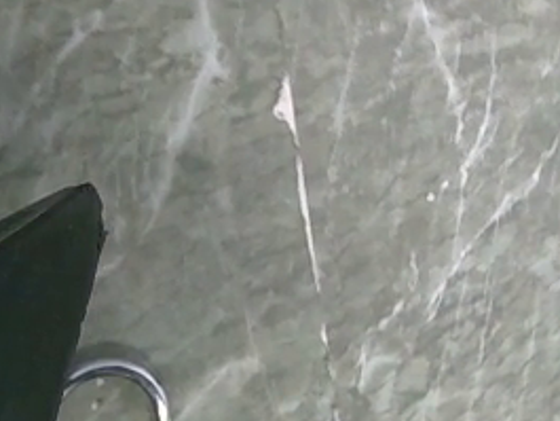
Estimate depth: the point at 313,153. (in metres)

0.38 m

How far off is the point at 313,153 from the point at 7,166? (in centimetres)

13 cm

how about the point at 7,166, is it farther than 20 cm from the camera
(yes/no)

yes

